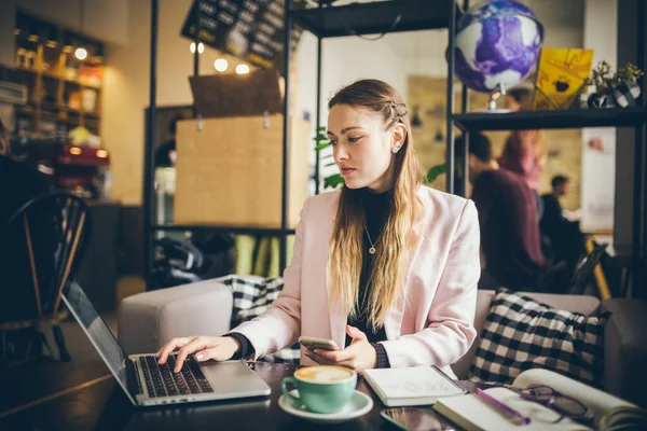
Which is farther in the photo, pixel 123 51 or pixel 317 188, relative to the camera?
pixel 123 51

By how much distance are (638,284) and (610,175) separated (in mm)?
4895

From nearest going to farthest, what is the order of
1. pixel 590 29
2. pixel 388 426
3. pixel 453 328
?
1. pixel 388 426
2. pixel 453 328
3. pixel 590 29

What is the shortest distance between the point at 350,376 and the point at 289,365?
0.99ft

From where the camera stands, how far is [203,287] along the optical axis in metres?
1.90

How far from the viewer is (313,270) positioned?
146cm

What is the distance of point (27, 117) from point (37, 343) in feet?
16.5

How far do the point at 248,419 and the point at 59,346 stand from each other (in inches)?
71.9

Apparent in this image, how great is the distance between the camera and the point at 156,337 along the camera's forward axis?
5.44 ft

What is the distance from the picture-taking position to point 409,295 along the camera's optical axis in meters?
1.38

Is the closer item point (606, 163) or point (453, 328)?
point (453, 328)

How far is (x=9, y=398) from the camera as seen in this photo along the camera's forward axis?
0.90 metres

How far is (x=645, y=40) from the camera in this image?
6.77 ft

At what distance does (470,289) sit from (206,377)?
68 centimetres

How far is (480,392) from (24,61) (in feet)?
22.6

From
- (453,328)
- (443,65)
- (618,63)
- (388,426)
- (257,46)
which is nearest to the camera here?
(388,426)

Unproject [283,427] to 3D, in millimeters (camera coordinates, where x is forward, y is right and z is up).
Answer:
(777, -55, -291)

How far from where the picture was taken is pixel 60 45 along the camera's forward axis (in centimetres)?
658

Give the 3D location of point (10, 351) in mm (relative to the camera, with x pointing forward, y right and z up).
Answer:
(2137, -1182, -515)

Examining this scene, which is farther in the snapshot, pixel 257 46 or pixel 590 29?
pixel 590 29

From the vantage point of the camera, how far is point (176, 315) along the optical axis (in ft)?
5.49

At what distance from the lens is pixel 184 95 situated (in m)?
6.40

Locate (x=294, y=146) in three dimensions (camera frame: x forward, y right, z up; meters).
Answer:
(2.28, -0.12, 0.28)
